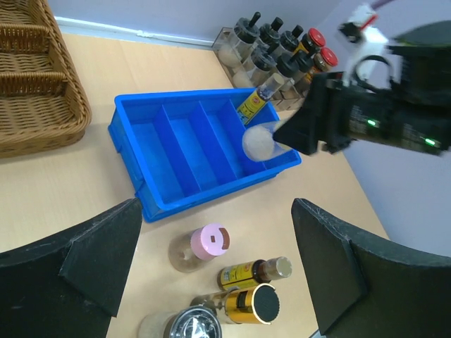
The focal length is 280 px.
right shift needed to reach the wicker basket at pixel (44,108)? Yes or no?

no

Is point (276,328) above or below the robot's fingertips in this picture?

below

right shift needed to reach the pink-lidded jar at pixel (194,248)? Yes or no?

no

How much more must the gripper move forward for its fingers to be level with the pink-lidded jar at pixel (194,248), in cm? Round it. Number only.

8

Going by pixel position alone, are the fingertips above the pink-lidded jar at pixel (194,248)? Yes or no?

yes

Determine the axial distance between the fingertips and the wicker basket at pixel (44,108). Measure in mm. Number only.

273

